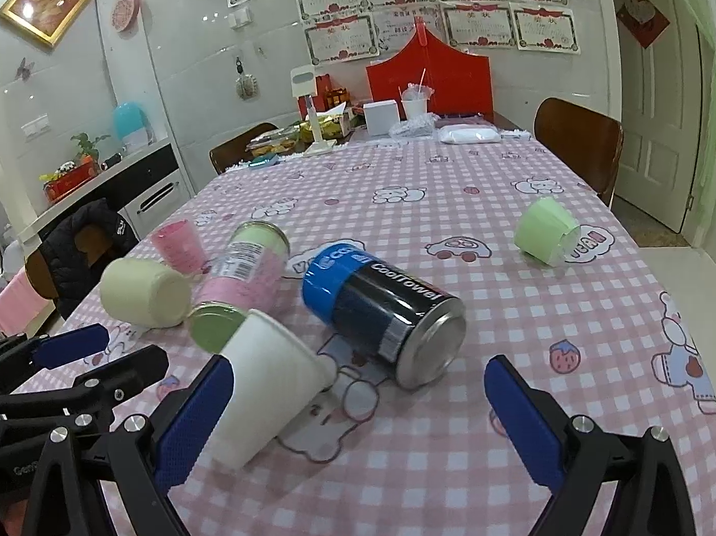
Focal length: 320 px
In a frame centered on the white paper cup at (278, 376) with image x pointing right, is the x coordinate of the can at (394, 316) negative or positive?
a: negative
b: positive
b

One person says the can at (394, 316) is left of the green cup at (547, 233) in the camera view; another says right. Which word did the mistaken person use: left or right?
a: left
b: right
b

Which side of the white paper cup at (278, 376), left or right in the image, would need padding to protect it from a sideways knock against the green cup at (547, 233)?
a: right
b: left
a

